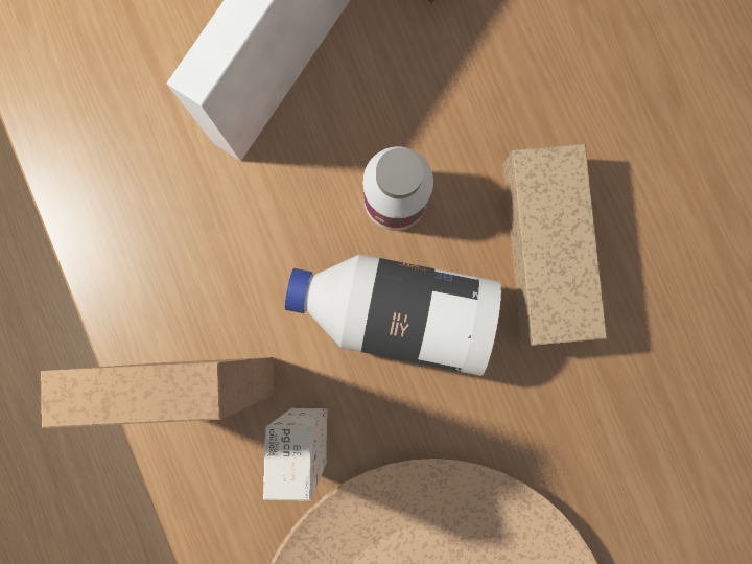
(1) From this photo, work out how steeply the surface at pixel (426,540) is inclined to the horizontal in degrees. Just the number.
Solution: 0
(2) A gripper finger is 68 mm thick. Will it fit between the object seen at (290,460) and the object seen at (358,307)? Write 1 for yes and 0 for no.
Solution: 0
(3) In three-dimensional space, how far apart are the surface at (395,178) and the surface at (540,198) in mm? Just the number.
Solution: 115
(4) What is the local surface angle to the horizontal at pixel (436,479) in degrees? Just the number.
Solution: 22
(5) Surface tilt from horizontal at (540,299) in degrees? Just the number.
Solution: 0
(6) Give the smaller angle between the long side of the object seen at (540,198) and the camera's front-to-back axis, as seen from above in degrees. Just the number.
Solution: 7
